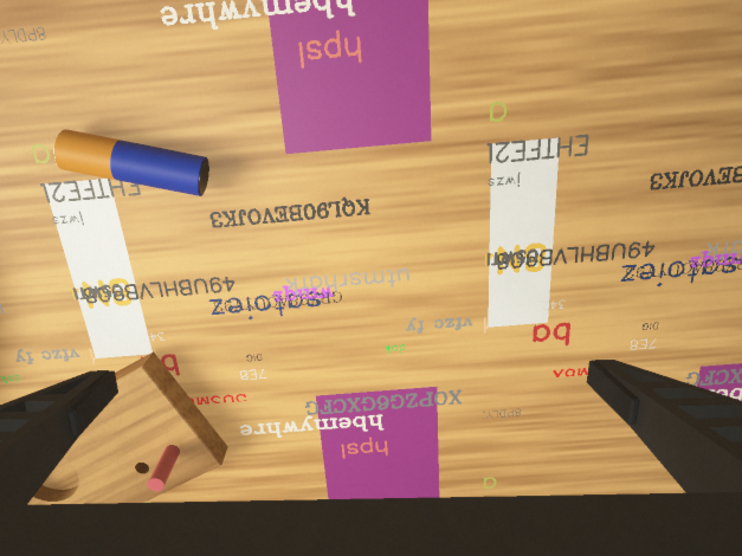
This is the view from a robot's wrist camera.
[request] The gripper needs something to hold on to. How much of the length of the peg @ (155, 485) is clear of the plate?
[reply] approximately 2cm
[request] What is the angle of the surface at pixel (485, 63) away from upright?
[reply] approximately 90°
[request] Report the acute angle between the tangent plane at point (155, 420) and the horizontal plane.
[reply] approximately 0°
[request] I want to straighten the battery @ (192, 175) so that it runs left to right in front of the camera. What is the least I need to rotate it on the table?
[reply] approximately 12°
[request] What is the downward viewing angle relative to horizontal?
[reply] approximately 70°
